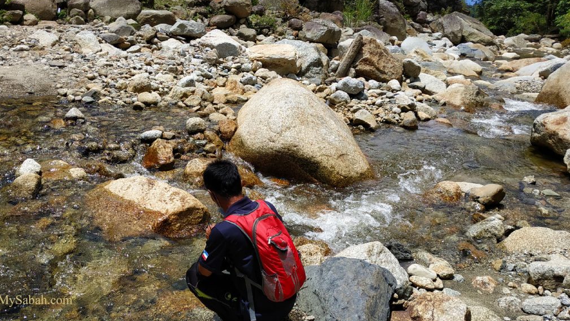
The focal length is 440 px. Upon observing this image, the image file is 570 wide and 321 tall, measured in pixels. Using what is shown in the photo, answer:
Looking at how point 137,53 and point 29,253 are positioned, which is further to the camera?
point 137,53

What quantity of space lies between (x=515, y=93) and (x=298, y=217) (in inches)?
412

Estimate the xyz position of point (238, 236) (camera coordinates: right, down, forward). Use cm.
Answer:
(-29, 48, 270)

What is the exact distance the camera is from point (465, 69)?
1581 centimetres

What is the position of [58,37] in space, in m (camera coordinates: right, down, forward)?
(-5.85, -3.19, 10.96)

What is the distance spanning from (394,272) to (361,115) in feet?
18.3

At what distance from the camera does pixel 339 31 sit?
14.3 metres

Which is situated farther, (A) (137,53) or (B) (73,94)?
(A) (137,53)

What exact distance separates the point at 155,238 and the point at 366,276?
226 centimetres

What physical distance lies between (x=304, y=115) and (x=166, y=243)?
119 inches

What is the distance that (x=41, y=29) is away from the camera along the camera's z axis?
1109 cm

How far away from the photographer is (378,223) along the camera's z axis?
5.64 m

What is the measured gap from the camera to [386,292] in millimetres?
3638

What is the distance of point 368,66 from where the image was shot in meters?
11.3

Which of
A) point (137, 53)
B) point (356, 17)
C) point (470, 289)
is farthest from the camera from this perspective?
point (356, 17)

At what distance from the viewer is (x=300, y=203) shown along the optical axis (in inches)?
233

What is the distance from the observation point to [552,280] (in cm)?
414

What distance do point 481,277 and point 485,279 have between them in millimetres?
78

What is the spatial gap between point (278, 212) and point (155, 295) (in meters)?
2.25

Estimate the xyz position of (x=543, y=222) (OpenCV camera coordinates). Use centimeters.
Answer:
(337, 81, 589)

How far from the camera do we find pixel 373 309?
338cm

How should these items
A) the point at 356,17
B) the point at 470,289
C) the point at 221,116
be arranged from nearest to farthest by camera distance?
the point at 470,289
the point at 221,116
the point at 356,17

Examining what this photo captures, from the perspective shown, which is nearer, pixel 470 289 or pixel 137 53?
pixel 470 289
